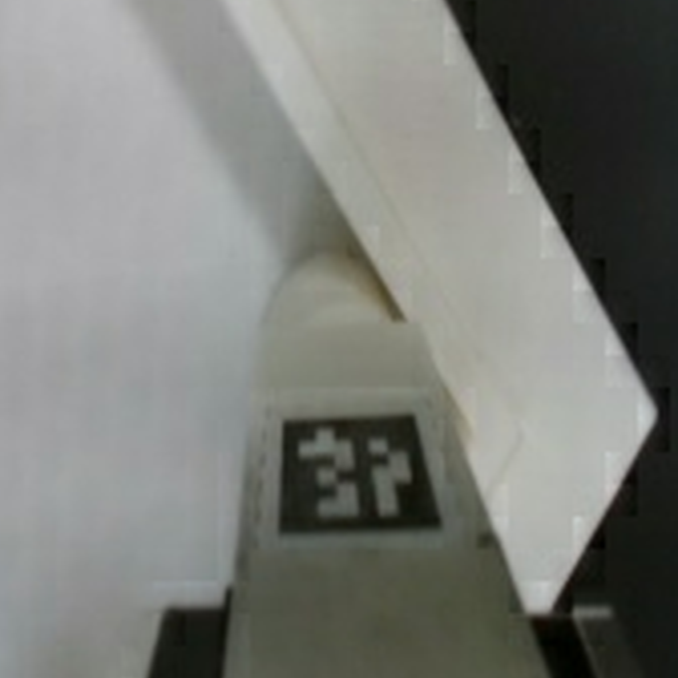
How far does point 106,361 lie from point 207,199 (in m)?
0.03

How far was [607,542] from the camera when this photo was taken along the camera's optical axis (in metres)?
0.17

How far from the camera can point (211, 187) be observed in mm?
138

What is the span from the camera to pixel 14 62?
12.9 cm

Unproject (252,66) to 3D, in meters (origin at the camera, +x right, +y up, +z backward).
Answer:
(-0.018, 0.033, -0.134)

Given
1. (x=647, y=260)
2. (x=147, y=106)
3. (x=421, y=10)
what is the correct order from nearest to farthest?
(x=421, y=10) < (x=147, y=106) < (x=647, y=260)

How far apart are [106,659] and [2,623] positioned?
24 millimetres

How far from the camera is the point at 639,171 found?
5.92 inches

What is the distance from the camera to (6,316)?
0.14m

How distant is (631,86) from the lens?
0.15 m

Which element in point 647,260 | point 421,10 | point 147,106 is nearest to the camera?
point 421,10

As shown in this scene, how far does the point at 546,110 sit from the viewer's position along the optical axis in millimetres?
146

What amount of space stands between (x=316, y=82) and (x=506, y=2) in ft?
0.17

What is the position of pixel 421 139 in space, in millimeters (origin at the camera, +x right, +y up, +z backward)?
(15, 20, -113)

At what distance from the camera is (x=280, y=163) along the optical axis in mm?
138

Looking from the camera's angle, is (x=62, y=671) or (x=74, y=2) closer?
(x=74, y=2)

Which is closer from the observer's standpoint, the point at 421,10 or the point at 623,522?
the point at 421,10

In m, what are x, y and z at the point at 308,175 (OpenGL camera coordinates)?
(-0.007, 0.020, -0.139)

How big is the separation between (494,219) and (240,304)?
0.06 meters

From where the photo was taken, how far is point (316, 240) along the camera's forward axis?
5.59 inches

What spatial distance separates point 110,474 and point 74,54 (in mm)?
53

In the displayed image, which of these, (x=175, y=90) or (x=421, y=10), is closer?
(x=421, y=10)

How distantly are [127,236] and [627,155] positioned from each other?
11.4 centimetres
